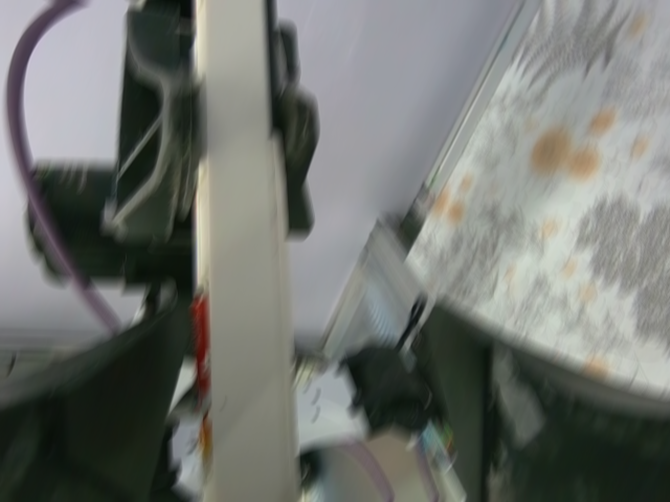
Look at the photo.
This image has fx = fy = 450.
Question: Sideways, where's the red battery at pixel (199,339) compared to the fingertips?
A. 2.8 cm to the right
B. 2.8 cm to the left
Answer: B

